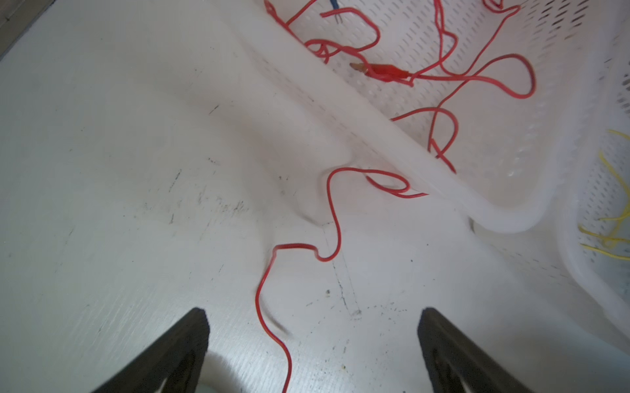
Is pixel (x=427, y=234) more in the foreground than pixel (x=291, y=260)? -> No.
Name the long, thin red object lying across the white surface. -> A red wire
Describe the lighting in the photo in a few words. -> Dim and uneven, with soft shadows
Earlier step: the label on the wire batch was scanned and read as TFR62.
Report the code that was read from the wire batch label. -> The wire batch label was read as TFR62.
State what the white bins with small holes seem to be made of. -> Plastic
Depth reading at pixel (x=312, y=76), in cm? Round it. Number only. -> 11
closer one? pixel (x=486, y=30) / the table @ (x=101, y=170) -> table @ (x=101, y=170)
